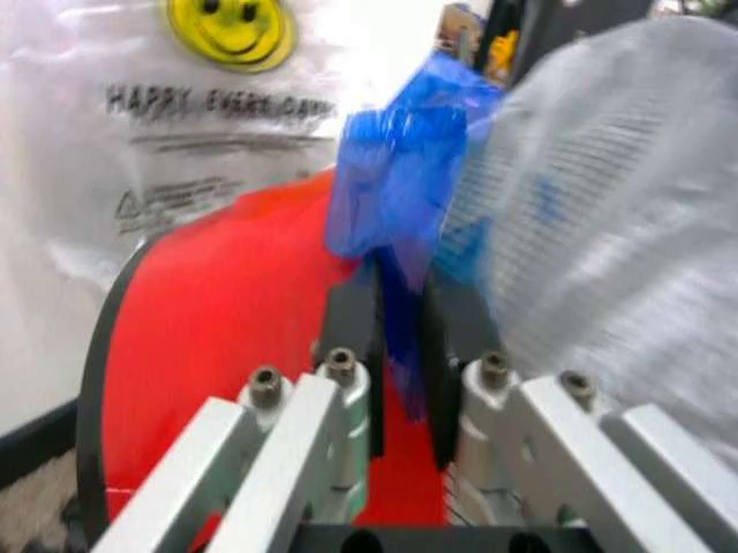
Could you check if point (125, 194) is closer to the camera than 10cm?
Nope
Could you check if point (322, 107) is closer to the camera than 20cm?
Nope
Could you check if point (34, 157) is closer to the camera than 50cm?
Yep
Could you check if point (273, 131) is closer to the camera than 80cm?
Yep
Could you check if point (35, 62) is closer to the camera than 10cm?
Nope
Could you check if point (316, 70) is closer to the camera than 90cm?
Yep
